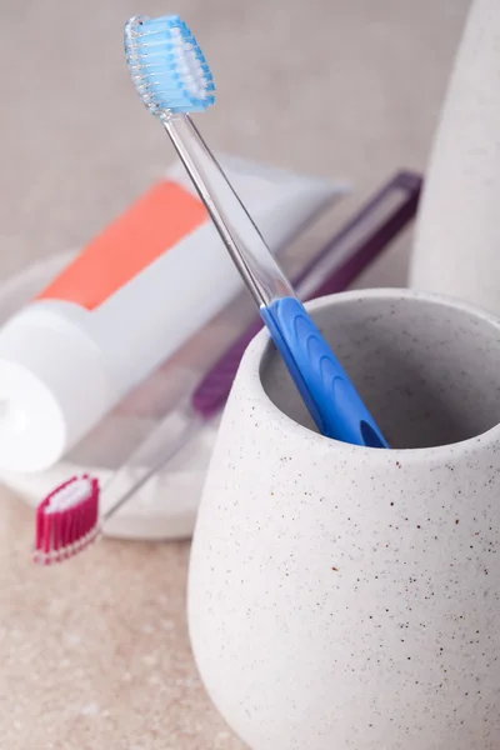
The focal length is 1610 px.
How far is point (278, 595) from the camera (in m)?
0.39
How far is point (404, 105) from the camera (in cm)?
76.3
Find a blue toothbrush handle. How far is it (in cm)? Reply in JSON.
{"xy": [320, 375], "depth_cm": 40.6}
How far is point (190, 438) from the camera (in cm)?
52.1
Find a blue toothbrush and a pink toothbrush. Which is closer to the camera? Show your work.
Blue toothbrush: pixel (268, 285), depth ~ 41.2 cm
Pink toothbrush: pixel (210, 396), depth ~ 52.9 cm
Depths: 41.2 < 52.9
Answer: blue toothbrush
